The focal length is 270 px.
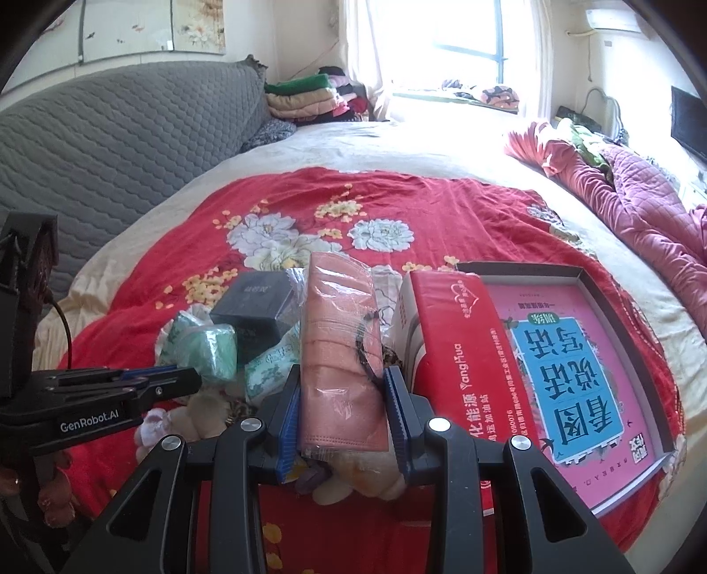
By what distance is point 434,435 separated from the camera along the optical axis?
72 mm

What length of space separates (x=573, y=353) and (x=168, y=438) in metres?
0.354

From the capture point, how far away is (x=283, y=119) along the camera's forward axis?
153.8 cm

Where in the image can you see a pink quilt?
(641,208)

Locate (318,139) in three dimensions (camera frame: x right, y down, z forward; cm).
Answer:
(-13.7, -75.3, 109.6)

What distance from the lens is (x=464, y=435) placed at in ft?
0.229

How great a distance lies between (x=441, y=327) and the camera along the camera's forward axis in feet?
0.558

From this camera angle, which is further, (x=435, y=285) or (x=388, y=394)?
(x=435, y=285)

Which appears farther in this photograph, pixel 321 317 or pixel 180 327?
pixel 180 327

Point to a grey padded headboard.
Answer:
(111, 146)

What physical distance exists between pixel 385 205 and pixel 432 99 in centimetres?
259.4

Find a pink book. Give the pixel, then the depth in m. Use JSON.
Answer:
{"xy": [575, 353], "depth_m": 0.228}

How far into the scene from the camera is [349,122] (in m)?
1.459

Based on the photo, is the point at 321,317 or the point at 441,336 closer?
the point at 321,317

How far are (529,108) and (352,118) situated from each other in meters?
1.987

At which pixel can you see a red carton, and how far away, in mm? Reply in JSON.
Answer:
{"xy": [455, 353], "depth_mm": 155}

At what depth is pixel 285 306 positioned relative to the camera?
23.6 cm

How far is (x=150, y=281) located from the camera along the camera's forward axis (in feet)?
1.196

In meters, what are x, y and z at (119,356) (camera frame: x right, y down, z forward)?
(-0.296, 0.071, 0.254)

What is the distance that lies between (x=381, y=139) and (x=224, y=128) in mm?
747

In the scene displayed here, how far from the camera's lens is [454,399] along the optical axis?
0.439ft
